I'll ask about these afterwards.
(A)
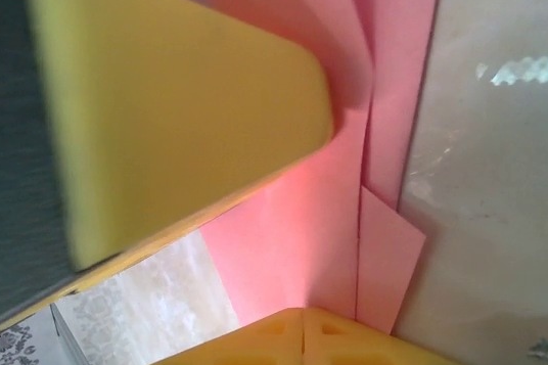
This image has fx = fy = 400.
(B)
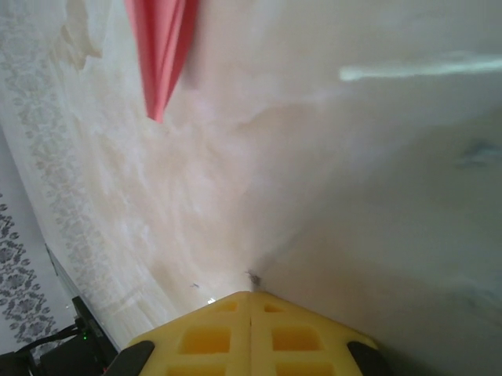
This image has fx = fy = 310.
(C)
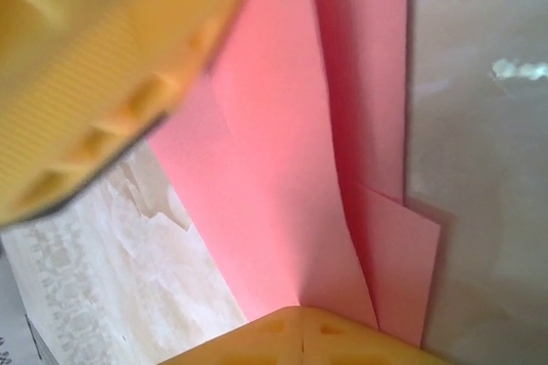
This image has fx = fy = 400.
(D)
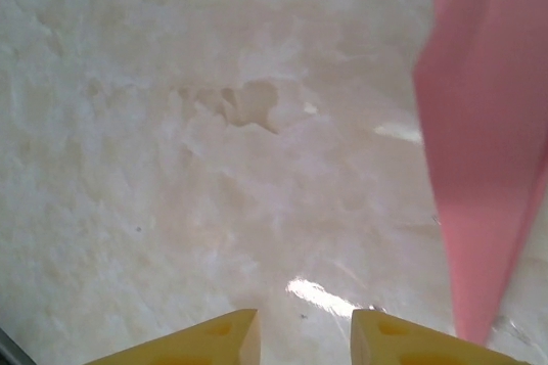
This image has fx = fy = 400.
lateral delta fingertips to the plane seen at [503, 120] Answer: right: 3.1 inches
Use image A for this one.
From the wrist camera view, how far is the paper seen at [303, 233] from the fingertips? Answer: 0.9 inches
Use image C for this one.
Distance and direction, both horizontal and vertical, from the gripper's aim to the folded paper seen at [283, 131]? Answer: left: 0.2 inches, then up: 1.8 inches
